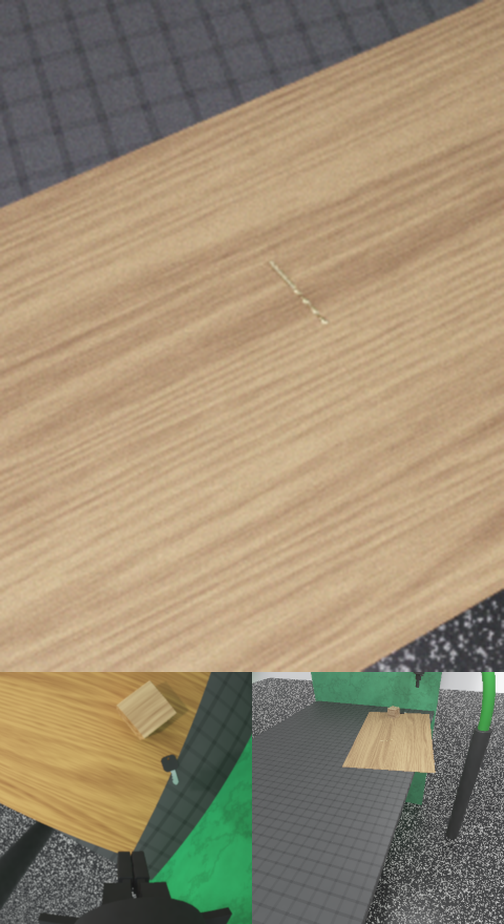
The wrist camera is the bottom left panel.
Length of the straight line joining the key seen at (170, 766) and the cube seen at (146, 710)? 10.0 centimetres
what's the real distance the spot at pixel (108, 685) to the spot at pixel (82, 889) 138.7 centimetres
Of the two, the cube seen at (146, 710) and the key seen at (170, 766), which one is farther back? the key
